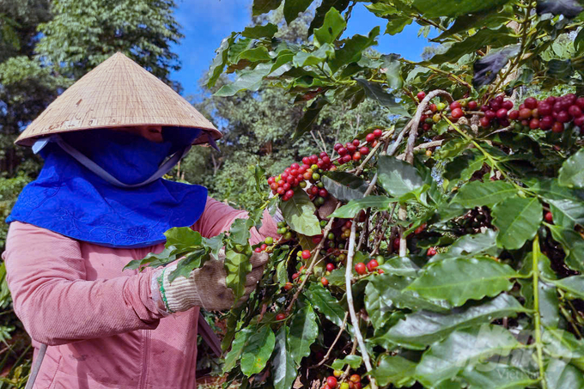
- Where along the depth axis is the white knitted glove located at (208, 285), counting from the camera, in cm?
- 88.3 cm
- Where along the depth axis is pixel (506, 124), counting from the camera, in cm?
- 62.7 cm
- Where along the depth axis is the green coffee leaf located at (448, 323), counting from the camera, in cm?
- 49.7 cm
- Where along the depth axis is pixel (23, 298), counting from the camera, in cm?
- 95.5 cm
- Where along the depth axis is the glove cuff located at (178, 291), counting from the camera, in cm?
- 89.5 cm
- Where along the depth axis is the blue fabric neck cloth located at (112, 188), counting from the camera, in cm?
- 119.5 cm
